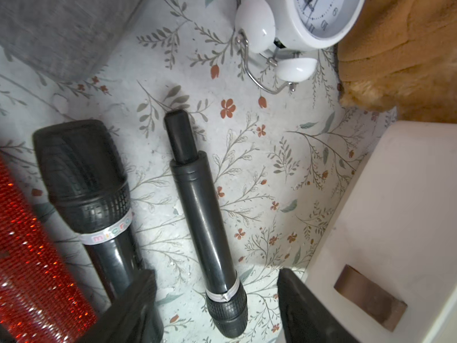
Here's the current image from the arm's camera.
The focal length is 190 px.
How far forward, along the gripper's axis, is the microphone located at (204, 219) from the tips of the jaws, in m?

0.06 m

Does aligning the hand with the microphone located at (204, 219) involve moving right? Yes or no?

no

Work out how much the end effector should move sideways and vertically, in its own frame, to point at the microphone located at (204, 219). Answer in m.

0.01 m to the left and 0.02 m down

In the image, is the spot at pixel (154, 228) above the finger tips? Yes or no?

yes

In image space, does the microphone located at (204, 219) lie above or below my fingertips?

above

